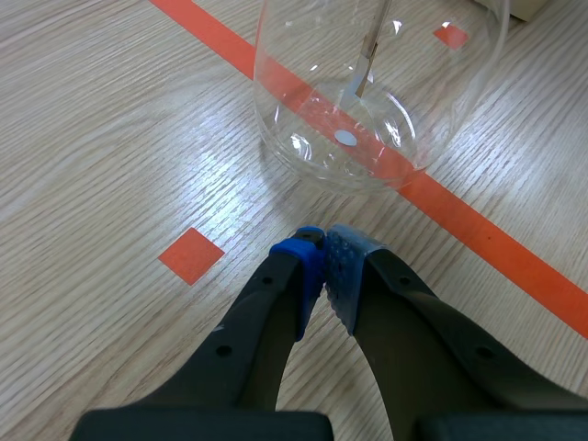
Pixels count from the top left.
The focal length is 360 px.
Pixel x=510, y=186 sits 18 centimetres from the camera.
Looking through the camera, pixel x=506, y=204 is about 18 centimetres away.
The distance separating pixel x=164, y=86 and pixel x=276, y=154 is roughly 7 centimetres.
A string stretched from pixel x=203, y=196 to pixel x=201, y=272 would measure 4 centimetres.
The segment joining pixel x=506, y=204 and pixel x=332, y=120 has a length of 10 centimetres.
